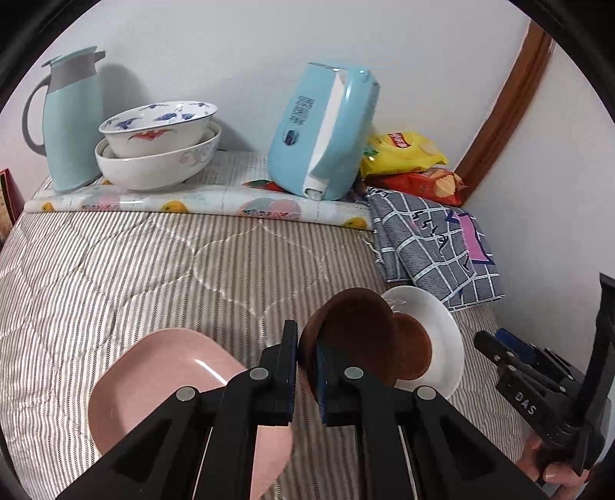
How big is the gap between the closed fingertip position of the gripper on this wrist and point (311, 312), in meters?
0.12

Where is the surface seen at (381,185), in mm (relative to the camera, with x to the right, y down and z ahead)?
(142, -150, 402)

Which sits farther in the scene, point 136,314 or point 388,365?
point 136,314

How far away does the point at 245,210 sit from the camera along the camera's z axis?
28.1cm

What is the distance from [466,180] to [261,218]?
547mm

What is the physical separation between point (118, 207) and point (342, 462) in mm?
386

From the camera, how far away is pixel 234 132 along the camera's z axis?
37.2cm

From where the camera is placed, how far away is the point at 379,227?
303mm

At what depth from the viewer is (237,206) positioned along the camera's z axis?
0.28 metres

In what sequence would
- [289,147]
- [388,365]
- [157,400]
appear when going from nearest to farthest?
[388,365], [157,400], [289,147]

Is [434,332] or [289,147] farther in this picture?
[289,147]

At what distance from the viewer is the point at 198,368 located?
0.17 m

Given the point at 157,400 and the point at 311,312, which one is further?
the point at 311,312

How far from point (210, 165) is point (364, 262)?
0.29 m

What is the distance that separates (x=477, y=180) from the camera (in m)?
0.47

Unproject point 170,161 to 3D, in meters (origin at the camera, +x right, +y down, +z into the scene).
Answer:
(-0.153, -0.120, 0.218)

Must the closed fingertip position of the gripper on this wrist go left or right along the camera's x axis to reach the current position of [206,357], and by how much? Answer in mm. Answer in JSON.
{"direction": "left", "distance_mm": 75}

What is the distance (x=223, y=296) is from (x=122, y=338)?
0.12 metres

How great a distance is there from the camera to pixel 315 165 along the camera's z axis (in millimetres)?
268

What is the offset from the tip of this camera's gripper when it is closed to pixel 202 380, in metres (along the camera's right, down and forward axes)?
(-0.081, 0.056, 0.032)

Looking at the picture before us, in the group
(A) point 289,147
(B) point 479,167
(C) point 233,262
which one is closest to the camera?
(C) point 233,262

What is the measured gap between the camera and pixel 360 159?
12.84 inches

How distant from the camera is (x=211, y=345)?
15.9 centimetres

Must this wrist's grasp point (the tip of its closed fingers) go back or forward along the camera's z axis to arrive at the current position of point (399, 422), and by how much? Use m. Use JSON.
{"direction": "back", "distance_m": 0.069}

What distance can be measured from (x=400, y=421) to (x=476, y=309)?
1.240 ft

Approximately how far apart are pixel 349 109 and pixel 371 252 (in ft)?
0.64

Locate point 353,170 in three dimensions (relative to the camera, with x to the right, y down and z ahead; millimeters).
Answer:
(75, -145, 328)
